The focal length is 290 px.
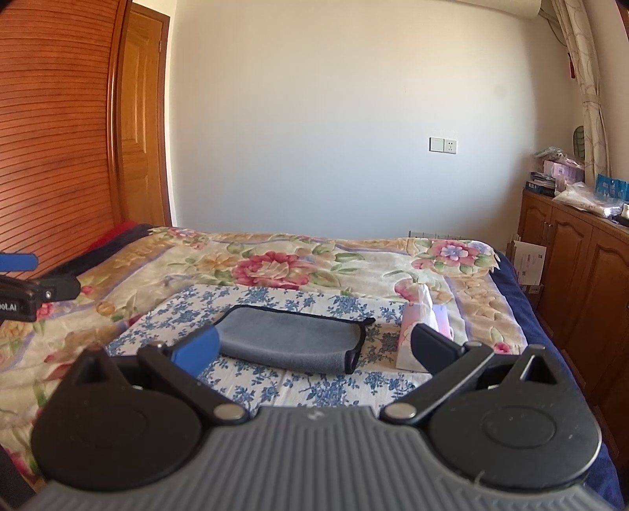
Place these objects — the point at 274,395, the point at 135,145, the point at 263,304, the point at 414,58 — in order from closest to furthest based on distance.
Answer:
1. the point at 274,395
2. the point at 263,304
3. the point at 414,58
4. the point at 135,145

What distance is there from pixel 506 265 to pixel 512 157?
1.02 metres

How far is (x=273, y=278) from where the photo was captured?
868 millimetres

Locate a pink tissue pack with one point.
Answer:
(407, 337)

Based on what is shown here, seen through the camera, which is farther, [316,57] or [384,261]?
[316,57]

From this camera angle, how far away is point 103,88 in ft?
2.54

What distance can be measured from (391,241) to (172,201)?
1750mm

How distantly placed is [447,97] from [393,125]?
39.7 centimetres

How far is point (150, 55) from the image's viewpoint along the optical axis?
145.5 cm

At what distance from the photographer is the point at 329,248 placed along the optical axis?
41.44 inches

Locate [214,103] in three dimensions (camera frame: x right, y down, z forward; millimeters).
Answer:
(-700, -1061, 1717)

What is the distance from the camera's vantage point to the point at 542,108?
1.26 m

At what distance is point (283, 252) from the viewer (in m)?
1.03

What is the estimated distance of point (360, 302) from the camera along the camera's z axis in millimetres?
676

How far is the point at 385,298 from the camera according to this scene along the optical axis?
73.1 centimetres

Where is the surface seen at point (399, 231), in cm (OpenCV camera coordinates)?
(52.3, -16.5, 179.3)

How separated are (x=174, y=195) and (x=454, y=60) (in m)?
2.19

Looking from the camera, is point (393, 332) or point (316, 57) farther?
point (316, 57)
